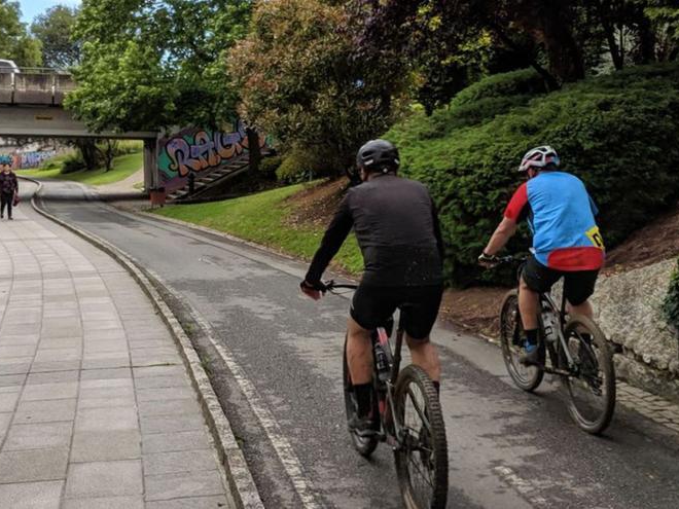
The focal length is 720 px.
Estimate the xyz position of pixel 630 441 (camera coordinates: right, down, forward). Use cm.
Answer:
(188, 121, 474)

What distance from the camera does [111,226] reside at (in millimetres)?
21962

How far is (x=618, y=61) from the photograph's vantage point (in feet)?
38.4

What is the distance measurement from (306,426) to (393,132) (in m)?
7.42

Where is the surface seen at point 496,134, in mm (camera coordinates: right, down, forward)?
(1895, -1456, 8814)

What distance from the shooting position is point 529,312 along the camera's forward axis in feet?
17.7

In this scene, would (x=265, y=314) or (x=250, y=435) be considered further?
(x=265, y=314)

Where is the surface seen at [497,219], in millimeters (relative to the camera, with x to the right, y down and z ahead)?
(1802, -400, 8328)

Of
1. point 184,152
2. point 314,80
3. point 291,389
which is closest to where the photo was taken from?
point 291,389

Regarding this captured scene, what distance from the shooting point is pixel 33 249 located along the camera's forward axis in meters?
16.0

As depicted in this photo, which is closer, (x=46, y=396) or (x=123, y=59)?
(x=46, y=396)

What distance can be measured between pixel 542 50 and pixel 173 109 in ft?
55.4

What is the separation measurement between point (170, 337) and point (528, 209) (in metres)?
4.17

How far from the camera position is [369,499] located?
4013 millimetres

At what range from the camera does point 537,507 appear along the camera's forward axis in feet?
12.7

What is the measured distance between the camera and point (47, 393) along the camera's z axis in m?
5.86

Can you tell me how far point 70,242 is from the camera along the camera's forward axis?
688 inches

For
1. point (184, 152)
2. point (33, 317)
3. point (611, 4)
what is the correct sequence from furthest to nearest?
point (184, 152) → point (611, 4) → point (33, 317)

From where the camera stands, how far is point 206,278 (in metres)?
12.0

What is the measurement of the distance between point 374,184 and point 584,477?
2.09 m

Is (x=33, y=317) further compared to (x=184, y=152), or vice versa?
(x=184, y=152)

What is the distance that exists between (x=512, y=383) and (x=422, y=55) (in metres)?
7.88

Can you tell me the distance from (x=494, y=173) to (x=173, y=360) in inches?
160
